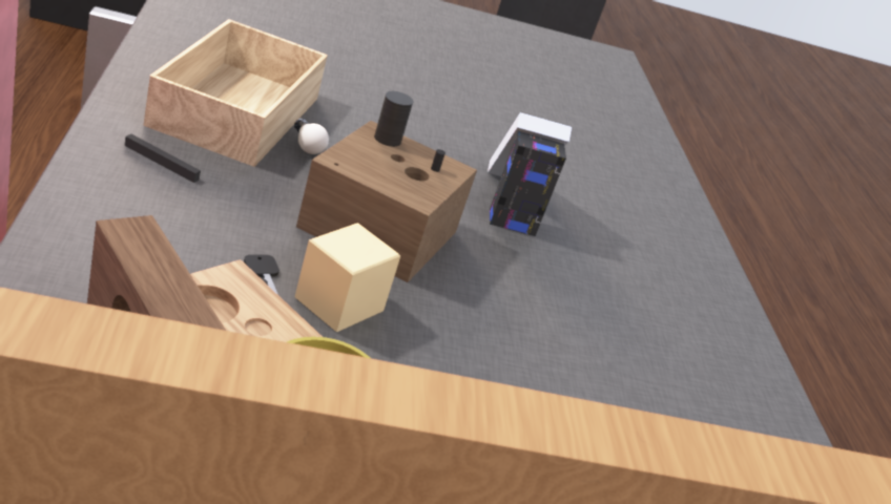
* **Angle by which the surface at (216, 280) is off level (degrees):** 1 degree
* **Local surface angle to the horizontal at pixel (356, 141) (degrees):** 0 degrees
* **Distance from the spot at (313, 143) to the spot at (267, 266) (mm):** 211 millimeters
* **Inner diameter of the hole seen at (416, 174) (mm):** 24 millimeters
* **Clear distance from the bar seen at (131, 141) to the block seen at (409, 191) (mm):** 106 millimeters
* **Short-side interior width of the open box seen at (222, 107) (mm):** 112 millimeters
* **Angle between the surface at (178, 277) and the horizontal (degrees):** 0 degrees
